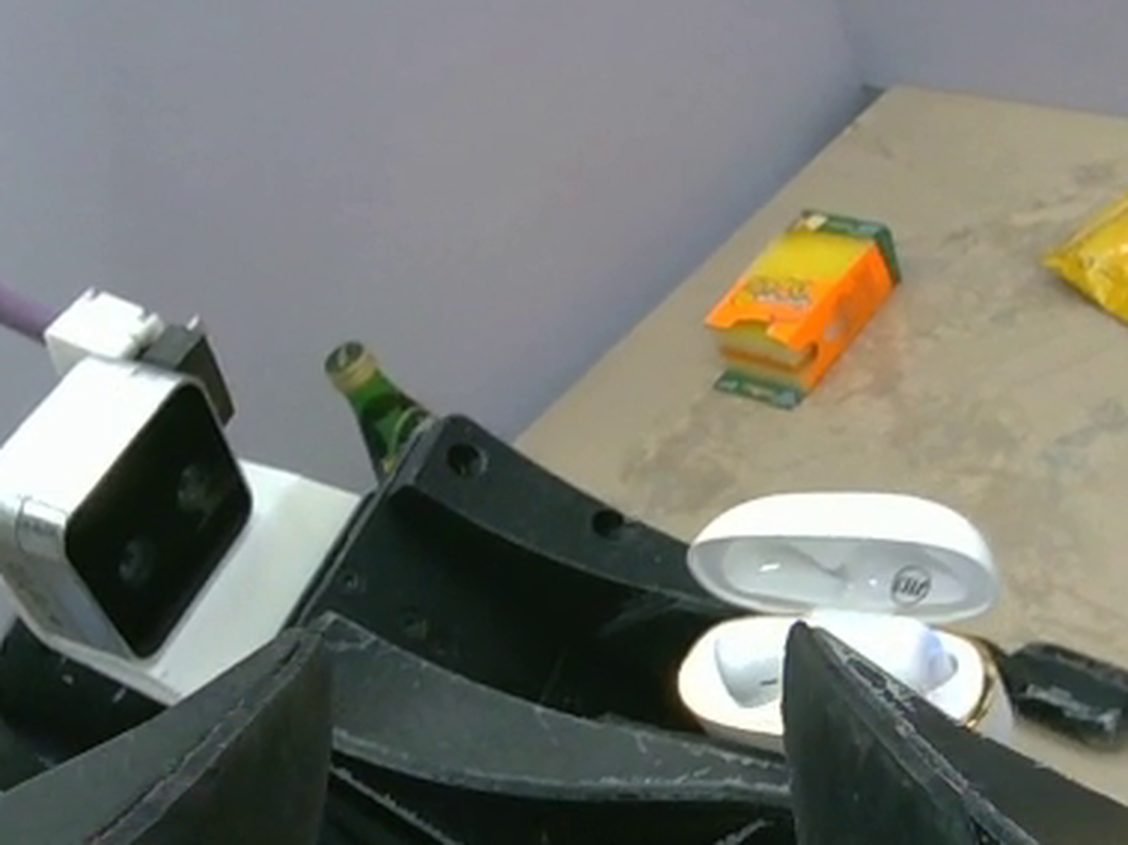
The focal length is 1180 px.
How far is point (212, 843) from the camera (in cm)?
9.9
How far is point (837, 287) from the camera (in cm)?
75.1
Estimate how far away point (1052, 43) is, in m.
0.811
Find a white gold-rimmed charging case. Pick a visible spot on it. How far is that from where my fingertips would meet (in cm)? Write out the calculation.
Where the fingertips would meet: at (551, 653), depth ~ 14.9 cm
White gold-rimmed charging case: at (787, 554), depth ~ 19.9 cm
Forward = object depth - fingertip depth = 19.9 - 14.9 = 5.0 cm
Right of the fingertips ~ 4.0 cm
Down from the fingertips ~ -1.1 cm
Distance = sqrt(forward**2 + right**2 + down**2) = sqrt(5.0**2 + 4.0**2 + (-1.1)**2) = 6.5 cm
